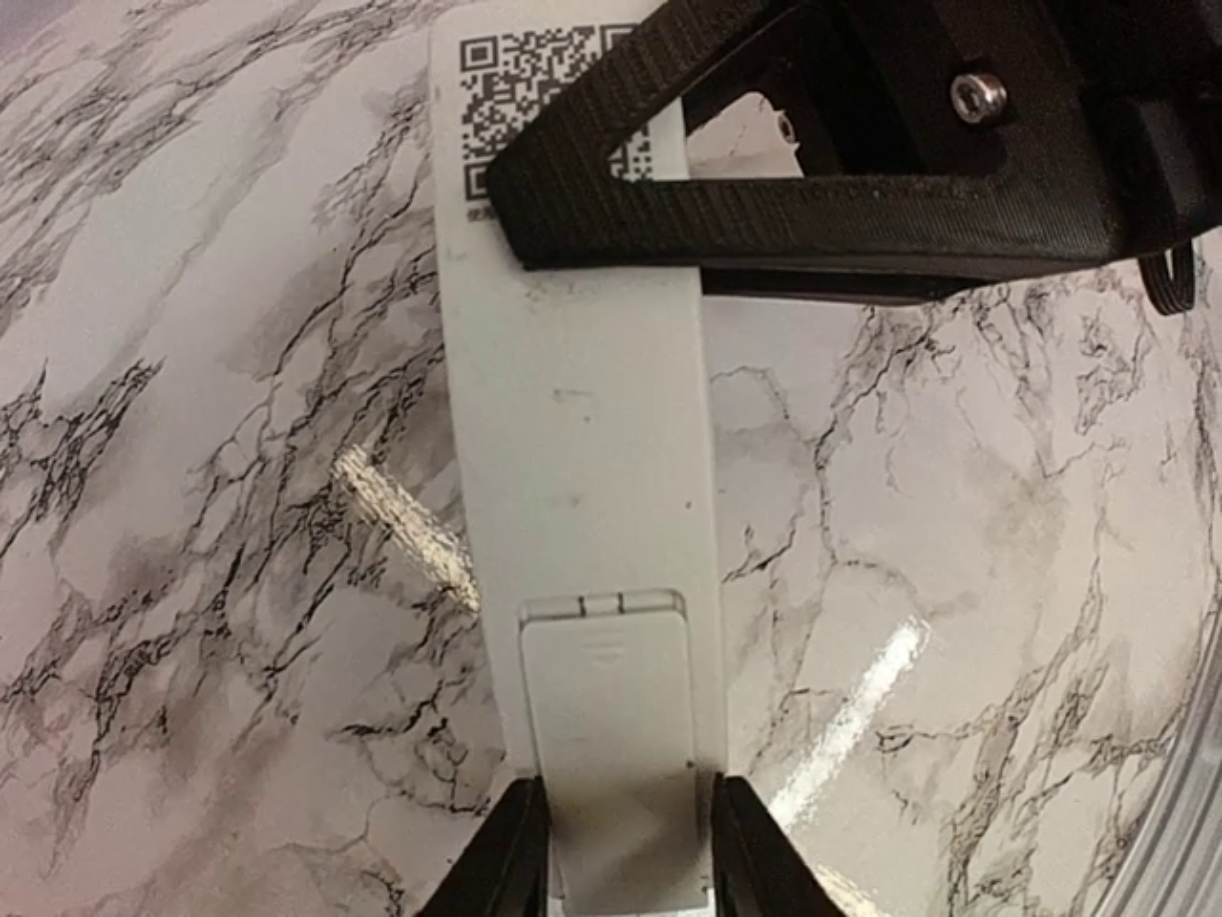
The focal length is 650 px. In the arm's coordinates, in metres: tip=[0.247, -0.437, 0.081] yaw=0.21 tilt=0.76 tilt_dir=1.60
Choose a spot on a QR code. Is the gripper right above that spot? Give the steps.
QR code: at (516, 71)
Going straight down, the gripper lands at: (629, 807)
Gap right in the picture: about -0.021 m
Gap up in the picture: about 0.097 m
Picture right, in the arm's axes = (cos(yaw), sin(yaw)) = (cos(0.21), sin(0.21)) = (0.978, 0.208)
Picture up, in the arm's axes = (-sin(yaw), cos(yaw)) = (-0.208, 0.978)
Move = gap right * picture right + gap up * picture up = -0.021 * (0.978, 0.208) + 0.097 * (-0.208, 0.978) = (-0.041, 0.090) m
New position = tip + move = (0.247, -0.437) + (-0.041, 0.090) = (0.206, -0.347) m
Length of the move = sqrt((-0.041)^2 + 0.090^2) = 0.099 m
Lined up (within 0.02 m)? 0.099 >= 0.02, so no
